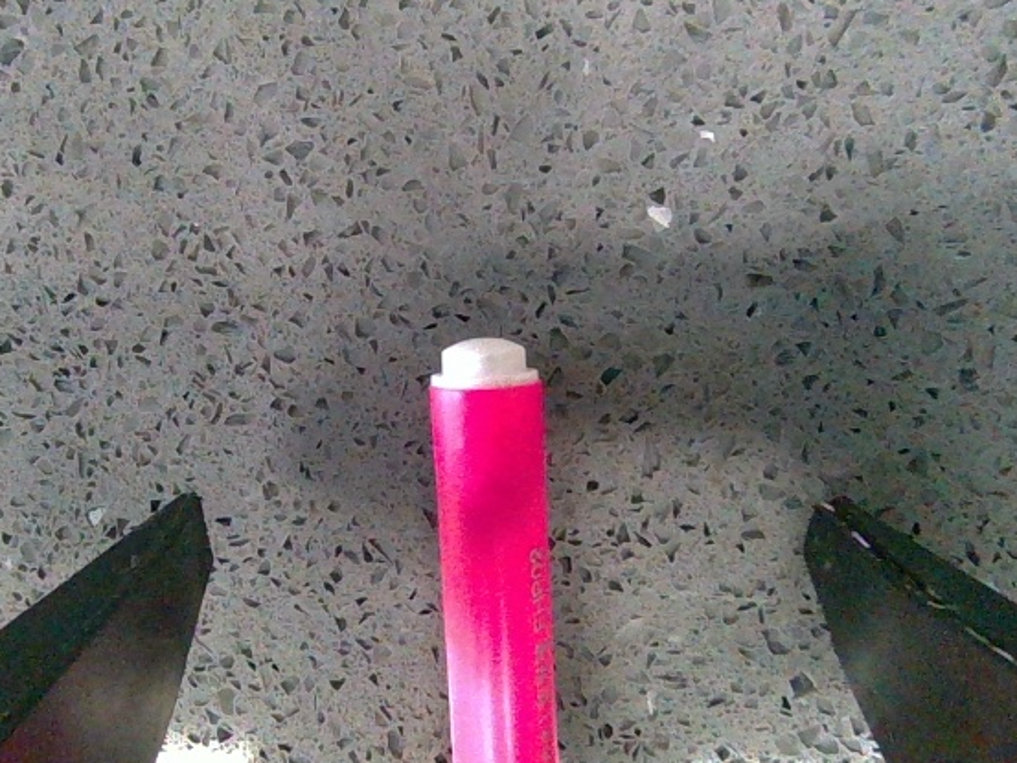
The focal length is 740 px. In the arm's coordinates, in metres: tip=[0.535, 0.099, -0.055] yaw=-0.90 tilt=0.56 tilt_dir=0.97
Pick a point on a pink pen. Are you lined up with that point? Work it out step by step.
Pink pen: at (495, 567)
Where the gripper would land: (492, 518)
Offset right in the picture ≈ 0.001 m
Offset up in the picture ≈ -0.006 m
Picture right, in the arm's axes = (cos(yaw), sin(yaw)) = (cos(-0.90), sin(-0.90)) = (0.622, -0.783)
Picture up, in the arm's axes = (-sin(yaw), cos(yaw)) = (0.783, 0.622)
Move = offset right × picture right + offset up × picture up = 0.001 × (0.622, -0.783) + (-0.006) × (0.783, 0.622) = (-0.004, -0.005) m
Goal = tip + move = (0.535, 0.099) + (-0.004, -0.005) = (0.531, 0.094) m
Length of the move = √((-0.004)² + (-0.005)²) = 0.006 m
Lined up (within 0.02 m)? 0.006 < 0.02, so yes
